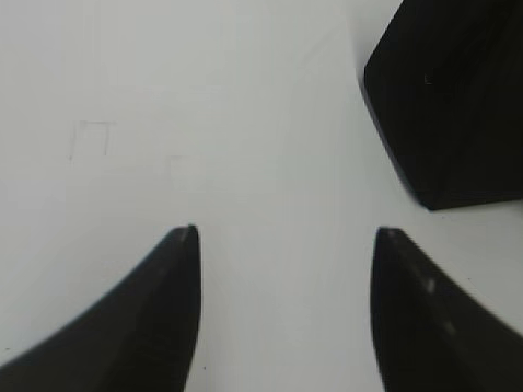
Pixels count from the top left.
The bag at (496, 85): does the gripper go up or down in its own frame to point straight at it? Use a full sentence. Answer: For pointing at the bag at (496, 85), the required vertical shift in the end effector's frame is down.
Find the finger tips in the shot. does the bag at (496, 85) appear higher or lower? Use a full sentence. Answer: In the shot, the bag at (496, 85) appears higher than the finger tips.
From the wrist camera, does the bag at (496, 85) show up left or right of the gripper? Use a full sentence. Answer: The side of the gripper that the bag at (496, 85) is on is the right.
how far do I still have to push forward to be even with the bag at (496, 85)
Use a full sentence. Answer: Counting only the direction the gripper points, the bag at (496, 85) is ahead of the jaw tips by 23.7 centimeters.
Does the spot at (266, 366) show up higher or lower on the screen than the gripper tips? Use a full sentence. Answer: The spot at (266, 366) is lower in the photo.
